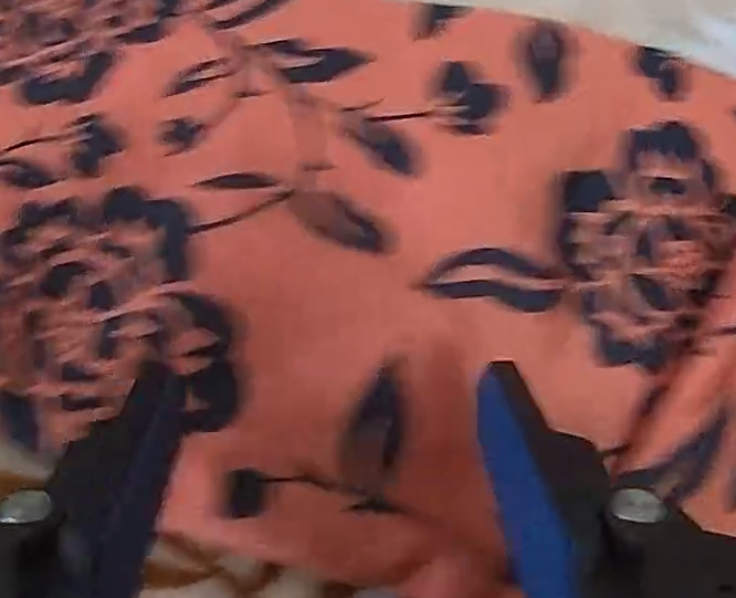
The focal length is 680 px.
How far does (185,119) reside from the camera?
183 mm

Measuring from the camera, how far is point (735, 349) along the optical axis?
0.16 meters

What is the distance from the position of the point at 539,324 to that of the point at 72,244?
117 millimetres

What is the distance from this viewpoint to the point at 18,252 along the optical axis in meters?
0.16

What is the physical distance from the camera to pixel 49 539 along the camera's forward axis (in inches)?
2.79

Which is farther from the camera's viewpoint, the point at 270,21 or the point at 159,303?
the point at 270,21

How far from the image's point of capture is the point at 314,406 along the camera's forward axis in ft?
0.48

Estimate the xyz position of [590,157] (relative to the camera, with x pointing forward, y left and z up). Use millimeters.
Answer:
(181, -63, 38)

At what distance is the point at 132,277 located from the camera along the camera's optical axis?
158 millimetres

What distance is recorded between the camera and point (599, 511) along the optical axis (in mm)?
83

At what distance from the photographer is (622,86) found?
19.2cm

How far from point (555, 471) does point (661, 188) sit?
4.59 inches

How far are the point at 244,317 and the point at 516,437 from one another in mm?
76

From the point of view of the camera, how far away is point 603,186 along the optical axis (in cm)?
17.7

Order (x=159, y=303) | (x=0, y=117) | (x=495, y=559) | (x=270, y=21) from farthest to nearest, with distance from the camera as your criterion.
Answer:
(x=270, y=21) > (x=0, y=117) > (x=159, y=303) > (x=495, y=559)

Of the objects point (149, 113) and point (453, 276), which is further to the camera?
point (149, 113)

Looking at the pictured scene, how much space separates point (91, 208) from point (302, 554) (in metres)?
0.10

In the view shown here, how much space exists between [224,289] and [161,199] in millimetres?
32

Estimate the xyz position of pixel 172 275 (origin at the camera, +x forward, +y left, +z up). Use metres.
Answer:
(0.159, 0.047, 0.005)

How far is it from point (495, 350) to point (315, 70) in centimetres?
9.8

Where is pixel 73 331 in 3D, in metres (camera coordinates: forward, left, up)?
(0.150, 0.069, -0.009)

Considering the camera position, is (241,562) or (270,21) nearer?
(241,562)

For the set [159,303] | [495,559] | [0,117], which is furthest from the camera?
[0,117]
